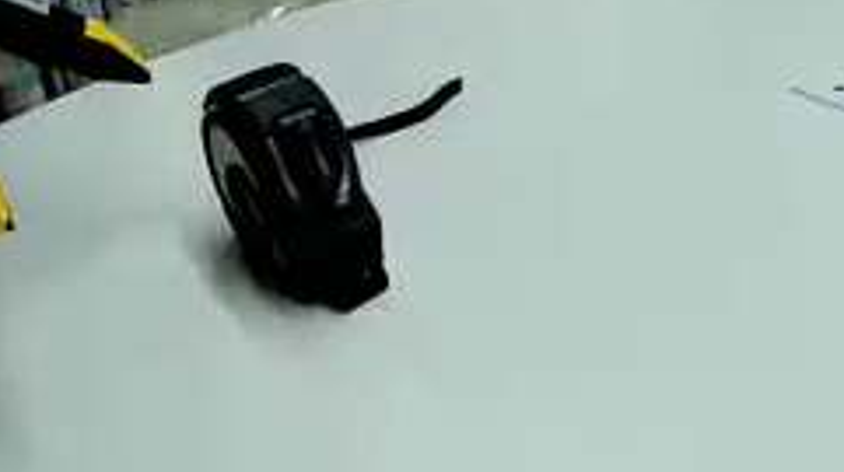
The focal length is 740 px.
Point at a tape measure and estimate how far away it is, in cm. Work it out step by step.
Location: (295, 180)
Endpoints: (307, 303), (329, 101)
Size in the image = √((329 - 307)² + (303 - 101)²) = 203 px
Real size ≈ 8.4 cm
Depth = focal length · real size / size in the image = 740 · 8.4 / 203 = 30.6 cm
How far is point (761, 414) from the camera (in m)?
0.238
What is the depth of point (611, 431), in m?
0.238
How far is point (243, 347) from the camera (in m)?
0.279
